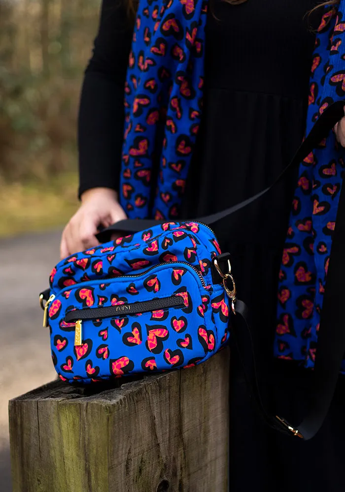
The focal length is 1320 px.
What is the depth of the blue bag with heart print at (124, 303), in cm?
141.8
